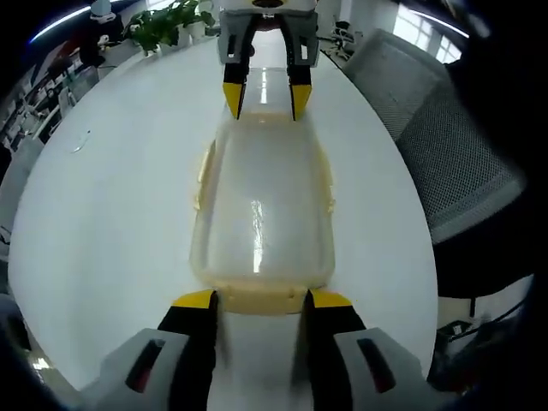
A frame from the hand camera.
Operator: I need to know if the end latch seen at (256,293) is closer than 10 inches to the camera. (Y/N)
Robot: Y
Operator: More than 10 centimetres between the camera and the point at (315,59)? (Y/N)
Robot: Y
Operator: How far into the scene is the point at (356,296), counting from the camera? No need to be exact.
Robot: The camera is 12 centimetres from the point at (356,296).
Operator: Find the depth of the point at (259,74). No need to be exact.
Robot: 28 centimetres, roughly.
